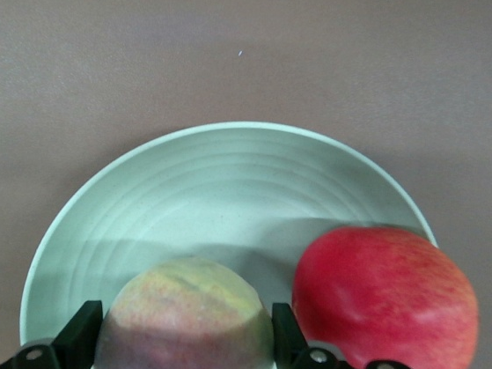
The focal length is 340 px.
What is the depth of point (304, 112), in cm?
18.6
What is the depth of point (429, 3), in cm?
17.9
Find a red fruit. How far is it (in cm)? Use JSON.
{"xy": [379, 293], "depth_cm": 13.9}
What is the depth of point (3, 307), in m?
0.198
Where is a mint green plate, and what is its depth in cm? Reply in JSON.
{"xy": [240, 195], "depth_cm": 18.8}
